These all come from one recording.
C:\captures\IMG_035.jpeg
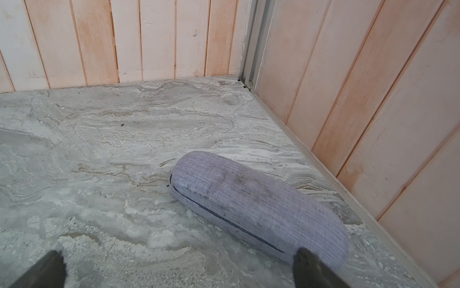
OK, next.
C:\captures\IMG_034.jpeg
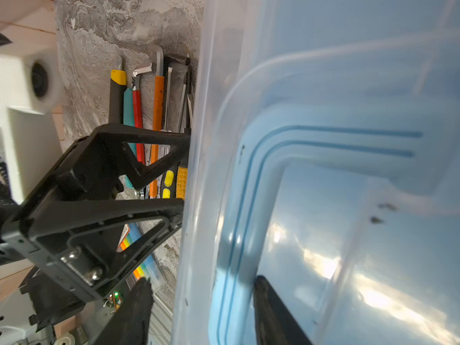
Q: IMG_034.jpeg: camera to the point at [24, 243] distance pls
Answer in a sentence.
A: It's about 11.2 cm away.
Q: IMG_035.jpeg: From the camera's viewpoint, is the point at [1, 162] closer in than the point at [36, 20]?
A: yes
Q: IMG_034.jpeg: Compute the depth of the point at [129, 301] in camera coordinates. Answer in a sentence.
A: The depth is 7.6 cm.
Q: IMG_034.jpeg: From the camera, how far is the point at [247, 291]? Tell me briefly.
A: Roughly 11.1 cm.
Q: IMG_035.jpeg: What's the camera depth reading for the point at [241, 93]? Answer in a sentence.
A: It's 43.8 cm away.
